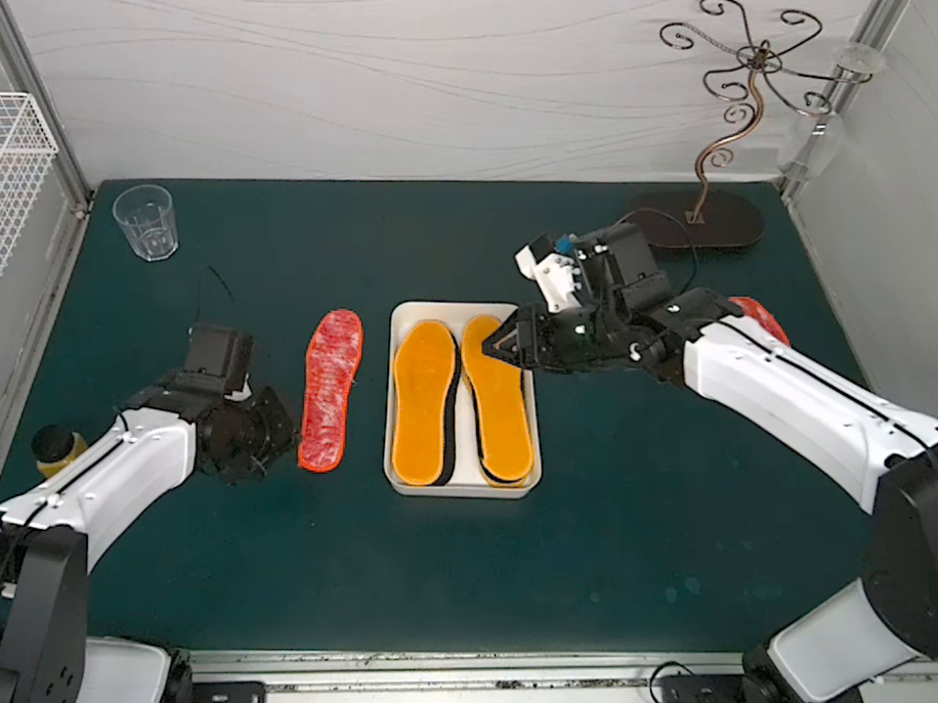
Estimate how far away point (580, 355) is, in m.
0.751
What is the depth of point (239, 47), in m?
1.071
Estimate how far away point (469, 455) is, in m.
0.930
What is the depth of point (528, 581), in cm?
84.3
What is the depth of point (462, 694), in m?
0.776
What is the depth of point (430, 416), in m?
0.954
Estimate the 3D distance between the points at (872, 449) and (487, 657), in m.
0.512
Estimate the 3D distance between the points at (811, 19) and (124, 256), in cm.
102.9
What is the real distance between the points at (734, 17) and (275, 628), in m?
0.950
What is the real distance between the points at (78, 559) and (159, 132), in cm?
85.3
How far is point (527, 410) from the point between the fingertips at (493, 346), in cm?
13.9
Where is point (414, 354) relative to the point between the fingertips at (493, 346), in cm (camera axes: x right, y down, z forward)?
-8.9, 2.9, 15.2
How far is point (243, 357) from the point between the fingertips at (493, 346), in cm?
28.3
